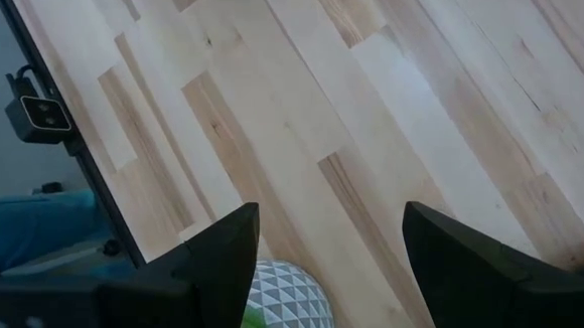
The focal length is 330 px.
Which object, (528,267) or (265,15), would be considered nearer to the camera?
(528,267)

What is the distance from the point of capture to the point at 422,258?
3.55 inches

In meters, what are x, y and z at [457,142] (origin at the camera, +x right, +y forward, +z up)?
(0.155, 0.298, 0.020)

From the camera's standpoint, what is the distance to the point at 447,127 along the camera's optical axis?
0.300m

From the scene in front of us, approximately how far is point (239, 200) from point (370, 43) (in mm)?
210

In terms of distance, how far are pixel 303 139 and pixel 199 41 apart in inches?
6.38

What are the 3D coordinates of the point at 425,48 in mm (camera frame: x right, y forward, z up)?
(128, 305, 110)

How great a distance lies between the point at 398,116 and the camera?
1.023 feet

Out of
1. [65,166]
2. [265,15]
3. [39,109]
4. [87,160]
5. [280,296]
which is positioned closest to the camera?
[280,296]

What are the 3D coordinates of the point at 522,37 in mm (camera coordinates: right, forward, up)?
(208, 284, 114)

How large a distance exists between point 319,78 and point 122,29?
24.8 cm

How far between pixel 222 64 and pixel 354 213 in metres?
0.213

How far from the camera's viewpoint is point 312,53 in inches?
13.09

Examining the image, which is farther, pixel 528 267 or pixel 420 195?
pixel 420 195

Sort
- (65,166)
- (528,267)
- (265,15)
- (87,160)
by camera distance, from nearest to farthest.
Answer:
1. (528,267)
2. (265,15)
3. (87,160)
4. (65,166)

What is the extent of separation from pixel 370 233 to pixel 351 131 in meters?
0.103

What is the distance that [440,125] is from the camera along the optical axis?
30.2 centimetres

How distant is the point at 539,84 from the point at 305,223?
25.2 centimetres

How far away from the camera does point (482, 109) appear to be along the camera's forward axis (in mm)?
293

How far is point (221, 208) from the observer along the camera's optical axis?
14.14 inches

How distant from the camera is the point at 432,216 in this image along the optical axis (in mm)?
91

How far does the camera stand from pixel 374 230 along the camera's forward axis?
31.8 centimetres

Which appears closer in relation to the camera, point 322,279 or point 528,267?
point 528,267
